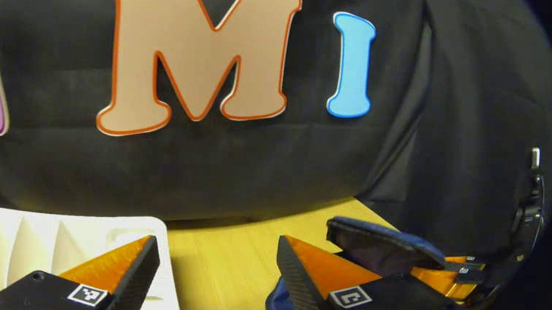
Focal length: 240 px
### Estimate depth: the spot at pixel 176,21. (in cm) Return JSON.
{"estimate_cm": 28.7}

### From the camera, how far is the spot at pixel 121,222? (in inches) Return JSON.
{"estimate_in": 12.9}

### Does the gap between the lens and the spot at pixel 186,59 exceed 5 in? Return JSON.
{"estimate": true}

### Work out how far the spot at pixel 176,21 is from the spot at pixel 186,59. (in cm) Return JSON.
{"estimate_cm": 7.7}

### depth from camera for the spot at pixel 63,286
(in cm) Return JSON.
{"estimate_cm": 5.0}

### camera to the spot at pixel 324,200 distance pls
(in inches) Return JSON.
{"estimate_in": 29.6}

